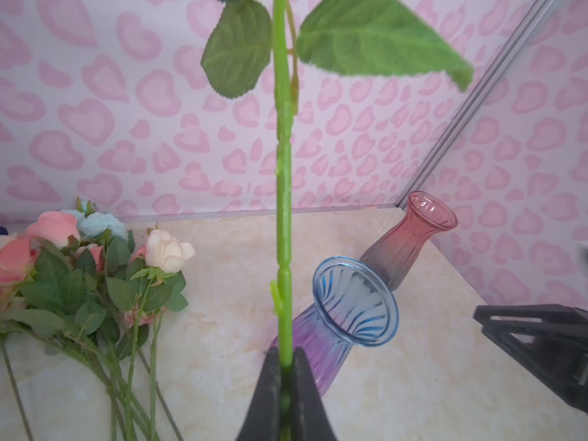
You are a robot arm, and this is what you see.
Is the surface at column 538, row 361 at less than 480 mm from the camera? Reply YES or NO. YES
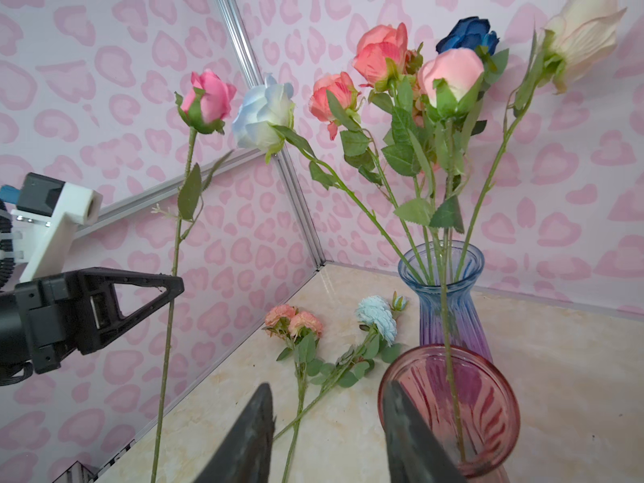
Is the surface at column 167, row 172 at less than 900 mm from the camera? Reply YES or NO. YES
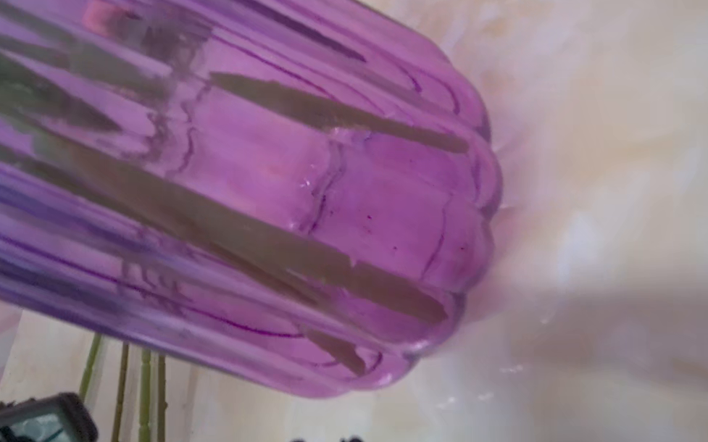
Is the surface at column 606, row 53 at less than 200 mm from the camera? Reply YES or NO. YES
